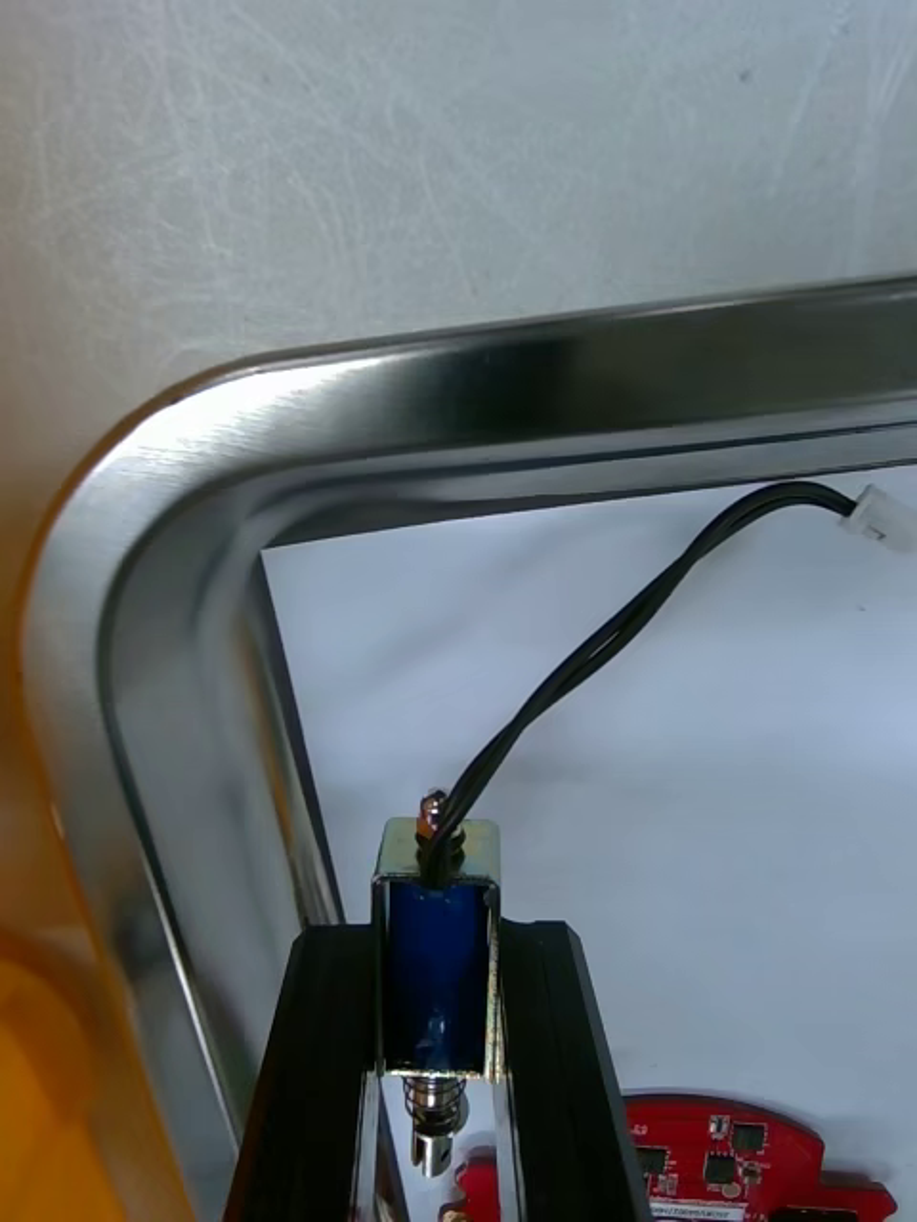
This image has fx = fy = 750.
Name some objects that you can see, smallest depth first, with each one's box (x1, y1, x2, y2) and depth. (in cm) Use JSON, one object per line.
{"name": "metal tray", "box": [23, 279, 917, 1216], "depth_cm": 9.7}
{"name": "red circuit board", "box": [627, 1096, 896, 1222], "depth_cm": 14.6}

